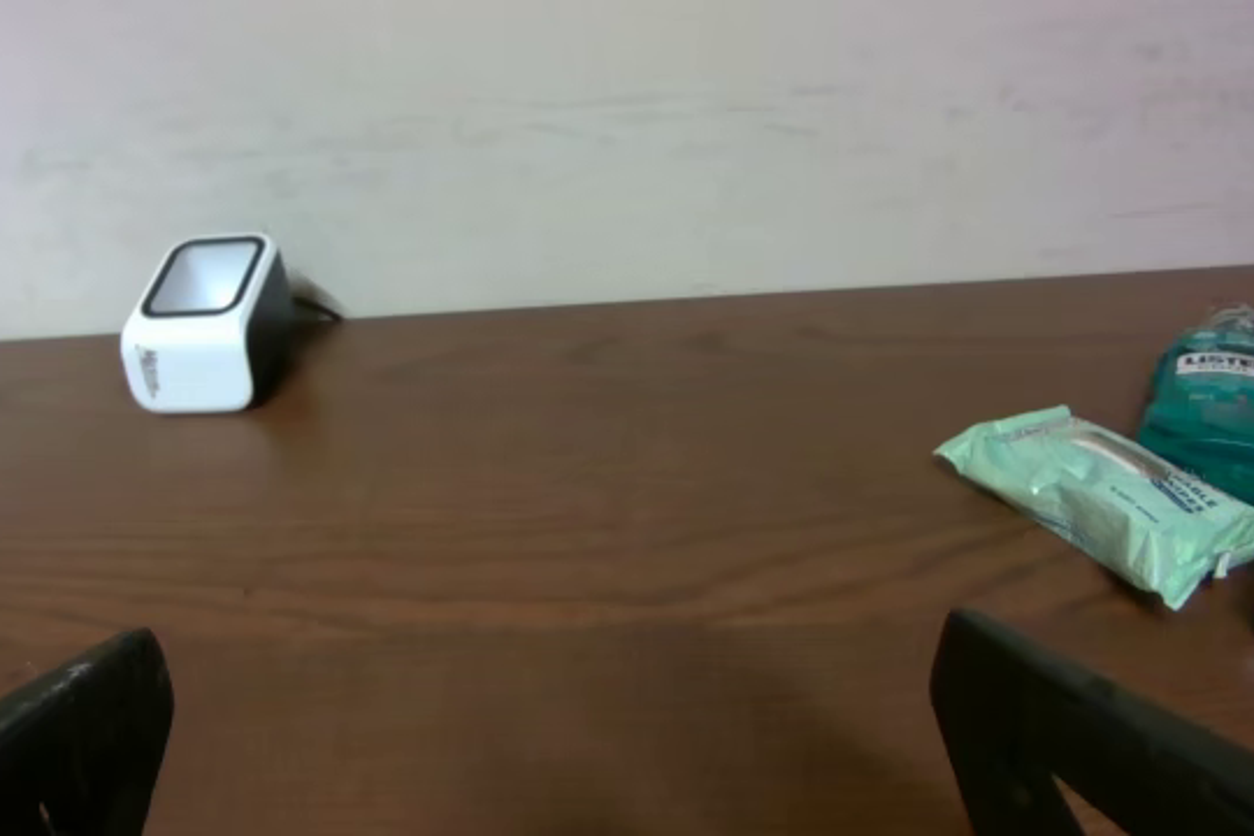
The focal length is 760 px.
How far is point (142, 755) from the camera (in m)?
0.086
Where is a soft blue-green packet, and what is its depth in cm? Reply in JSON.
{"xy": [1136, 512], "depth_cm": 30.7}
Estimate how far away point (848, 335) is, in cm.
53.5
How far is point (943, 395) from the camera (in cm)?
45.6
